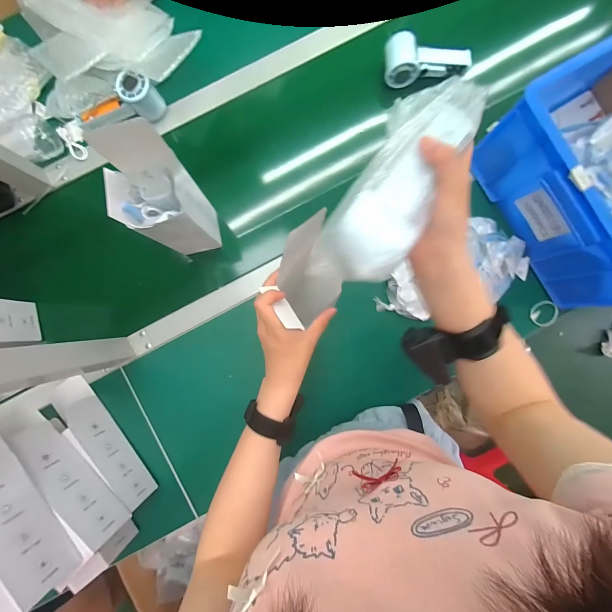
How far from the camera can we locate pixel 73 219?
563mm

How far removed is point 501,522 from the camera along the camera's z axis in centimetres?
17.1

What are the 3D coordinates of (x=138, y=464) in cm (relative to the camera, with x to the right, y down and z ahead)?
(-28.0, 26.6, 49.2)

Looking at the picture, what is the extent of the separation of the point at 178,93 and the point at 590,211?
0.736m

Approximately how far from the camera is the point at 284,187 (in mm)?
1005

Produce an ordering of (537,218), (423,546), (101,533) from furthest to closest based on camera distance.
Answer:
(537,218) → (101,533) → (423,546)

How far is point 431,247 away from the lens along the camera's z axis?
25.5 centimetres

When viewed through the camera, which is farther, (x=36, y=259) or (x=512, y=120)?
(x=36, y=259)

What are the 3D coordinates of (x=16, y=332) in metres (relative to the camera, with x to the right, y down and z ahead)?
(-0.477, 0.043, 0.483)

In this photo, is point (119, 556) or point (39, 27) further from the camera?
point (39, 27)

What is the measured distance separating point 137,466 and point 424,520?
0.486m

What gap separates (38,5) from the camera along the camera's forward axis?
515mm

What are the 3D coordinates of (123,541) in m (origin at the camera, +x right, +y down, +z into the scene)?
(-0.292, 0.377, 0.469)

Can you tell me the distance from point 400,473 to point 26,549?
0.424m

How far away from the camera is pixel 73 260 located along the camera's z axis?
0.585 m

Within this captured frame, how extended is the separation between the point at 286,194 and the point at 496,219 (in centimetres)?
67.3

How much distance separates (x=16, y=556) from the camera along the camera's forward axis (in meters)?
0.320

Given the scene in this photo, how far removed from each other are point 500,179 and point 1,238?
0.895 metres

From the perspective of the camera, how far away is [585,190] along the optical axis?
374 millimetres

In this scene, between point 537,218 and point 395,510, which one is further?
point 537,218

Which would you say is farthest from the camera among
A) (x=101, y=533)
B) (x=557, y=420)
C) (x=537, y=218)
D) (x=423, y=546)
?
(x=537, y=218)

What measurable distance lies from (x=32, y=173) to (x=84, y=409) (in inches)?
16.34

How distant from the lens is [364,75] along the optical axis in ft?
2.838
